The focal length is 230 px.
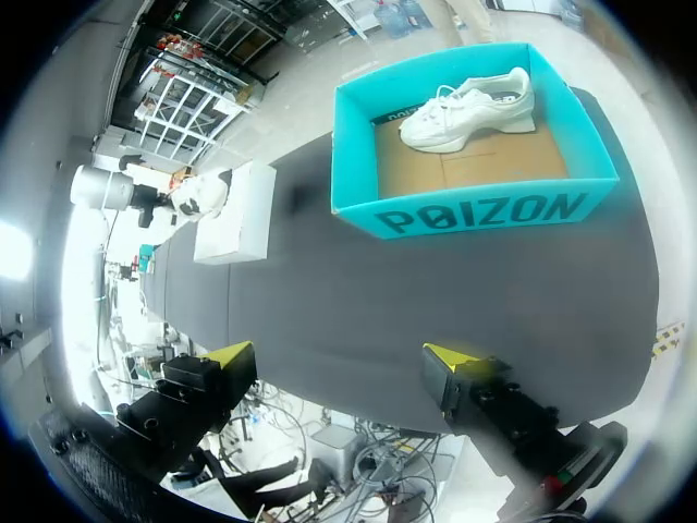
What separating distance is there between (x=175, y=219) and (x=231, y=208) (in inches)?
184.71

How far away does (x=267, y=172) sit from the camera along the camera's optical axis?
64.8 centimetres

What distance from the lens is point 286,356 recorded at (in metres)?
0.553

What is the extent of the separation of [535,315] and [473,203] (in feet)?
0.709

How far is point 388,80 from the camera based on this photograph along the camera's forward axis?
0.324 meters

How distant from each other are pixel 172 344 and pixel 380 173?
3726mm

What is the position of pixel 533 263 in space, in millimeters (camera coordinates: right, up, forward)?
(308, 3, 274)

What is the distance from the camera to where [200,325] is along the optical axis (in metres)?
0.907

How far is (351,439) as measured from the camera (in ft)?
3.218

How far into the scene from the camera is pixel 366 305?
44.2 cm

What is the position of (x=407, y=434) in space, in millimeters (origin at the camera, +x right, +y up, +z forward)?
(339, -859, 898)

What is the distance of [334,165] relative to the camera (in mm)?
332

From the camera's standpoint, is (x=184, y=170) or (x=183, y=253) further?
(x=184, y=170)

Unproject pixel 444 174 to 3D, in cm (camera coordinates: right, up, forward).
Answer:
(19.3, 16.7, 37.4)

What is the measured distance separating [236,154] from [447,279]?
10.697 feet

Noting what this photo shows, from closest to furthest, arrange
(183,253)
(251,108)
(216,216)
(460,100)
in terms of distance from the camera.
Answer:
(460,100)
(216,216)
(183,253)
(251,108)

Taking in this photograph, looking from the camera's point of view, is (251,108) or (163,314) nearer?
(163,314)

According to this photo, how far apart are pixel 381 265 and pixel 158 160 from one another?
5386 mm

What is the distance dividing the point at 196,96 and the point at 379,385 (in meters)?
4.663

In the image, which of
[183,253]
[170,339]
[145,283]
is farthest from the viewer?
[170,339]

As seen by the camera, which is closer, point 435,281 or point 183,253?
point 435,281

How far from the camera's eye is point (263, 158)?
2.254 metres

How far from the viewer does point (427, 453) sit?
77.6 centimetres
